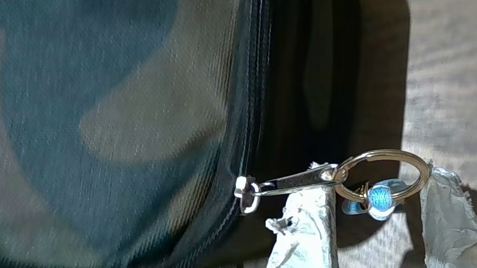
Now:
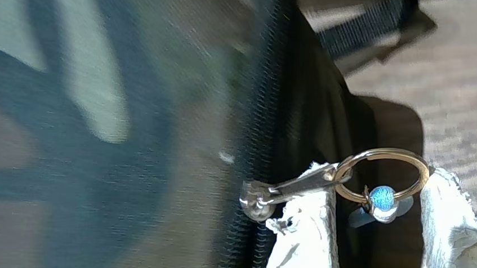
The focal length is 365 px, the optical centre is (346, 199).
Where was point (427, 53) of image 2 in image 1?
out of view
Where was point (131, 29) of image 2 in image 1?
out of view
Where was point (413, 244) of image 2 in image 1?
[392, 130]
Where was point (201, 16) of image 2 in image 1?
out of view
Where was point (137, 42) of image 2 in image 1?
out of view
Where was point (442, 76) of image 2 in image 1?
out of view
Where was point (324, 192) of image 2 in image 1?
on the gripper
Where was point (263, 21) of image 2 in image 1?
out of view
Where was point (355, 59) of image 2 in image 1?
out of view
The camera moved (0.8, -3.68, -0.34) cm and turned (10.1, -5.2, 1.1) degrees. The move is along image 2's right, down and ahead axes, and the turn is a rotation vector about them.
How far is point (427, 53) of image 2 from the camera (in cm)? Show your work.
In image 1: out of view, so can't triangulate
Depth by eye ~ 28.6 cm
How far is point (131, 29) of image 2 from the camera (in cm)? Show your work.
In image 1: out of view, so can't triangulate
Depth by eye ~ 15.0 cm
